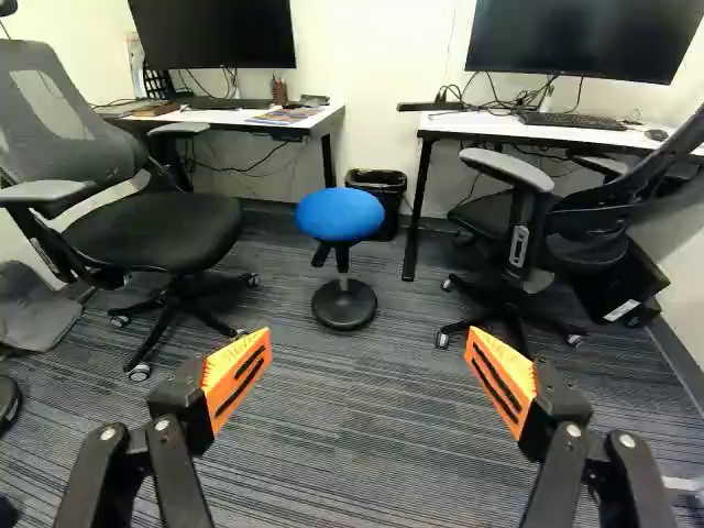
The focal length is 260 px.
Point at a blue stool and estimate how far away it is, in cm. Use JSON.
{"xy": [338, 215], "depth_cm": 87.6}
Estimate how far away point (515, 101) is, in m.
1.261
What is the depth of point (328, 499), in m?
0.763
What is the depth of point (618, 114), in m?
1.278
